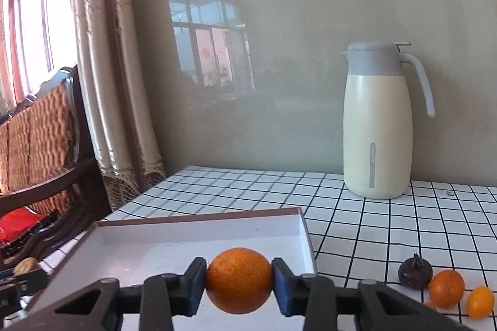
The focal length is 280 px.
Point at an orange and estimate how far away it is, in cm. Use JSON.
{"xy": [239, 279], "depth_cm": 11.8}
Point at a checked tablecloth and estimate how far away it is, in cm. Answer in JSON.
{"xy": [413, 228], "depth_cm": 36.0}
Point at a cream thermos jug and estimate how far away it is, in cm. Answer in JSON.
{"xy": [377, 124], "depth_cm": 39.9}
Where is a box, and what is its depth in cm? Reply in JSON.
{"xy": [186, 243], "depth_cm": 41.1}
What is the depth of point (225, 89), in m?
0.634
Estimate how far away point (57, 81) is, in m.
0.826
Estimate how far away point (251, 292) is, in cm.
11.7
